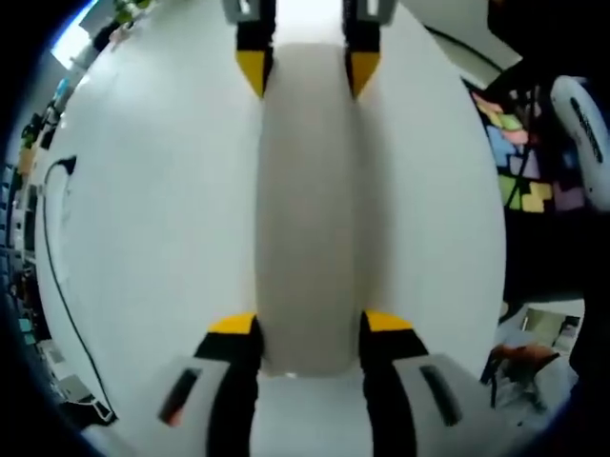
### Tell me the distance from the camera to pixel (228, 351). Give it in cm.
6.5 cm

### I'd like the distance from the camera to the long closed cutlery case near (307, 200). Give it in cm.
9.5 cm

### Depth estimate for the white table near (152, 220), please. Give it in cm.
12.5 cm

### quick q: pixel (437, 130) under 30 cm from the cam? Write 1 for yes and 0 for no.
1

### Estimate the camera's range to pixel (190, 210). Give it in cm.
12.6 cm

